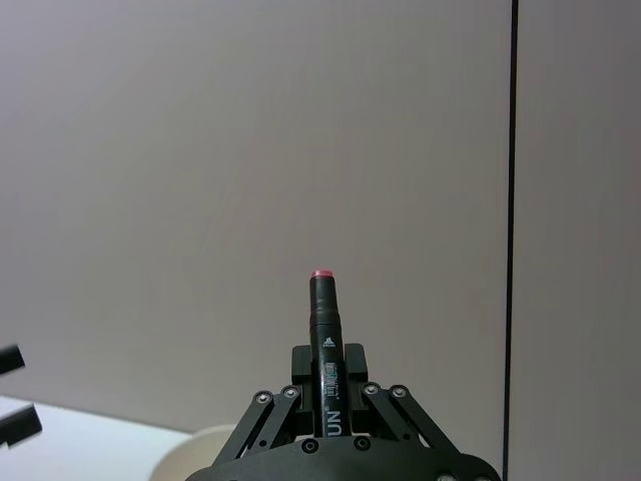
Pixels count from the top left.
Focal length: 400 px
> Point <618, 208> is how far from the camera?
0.276 m
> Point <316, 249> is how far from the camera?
0.369 m
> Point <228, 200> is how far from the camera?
0.389 m
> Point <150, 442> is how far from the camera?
0.470 m
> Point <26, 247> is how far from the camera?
0.507 m
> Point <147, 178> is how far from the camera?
0.417 m
